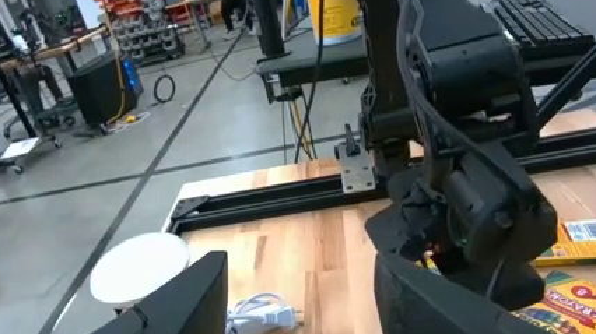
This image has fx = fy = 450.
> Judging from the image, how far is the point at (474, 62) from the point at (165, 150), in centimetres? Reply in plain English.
Going straight from the point at (474, 62) to the point at (165, 150) covers 335.2 cm.
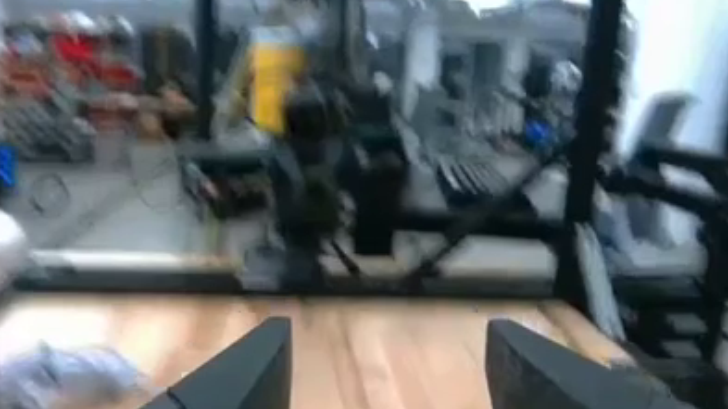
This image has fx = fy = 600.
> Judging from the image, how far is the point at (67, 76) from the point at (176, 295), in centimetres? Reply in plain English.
Going straight from the point at (67, 76) to the point at (176, 295) covers 353.0 cm.
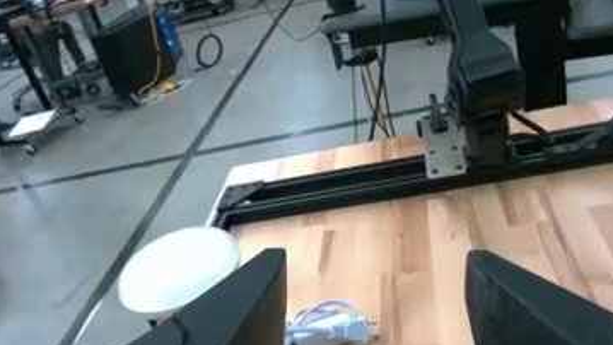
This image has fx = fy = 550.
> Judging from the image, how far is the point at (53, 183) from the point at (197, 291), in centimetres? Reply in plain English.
Going straight from the point at (53, 183) to the point at (197, 291) covers 339.0 cm.
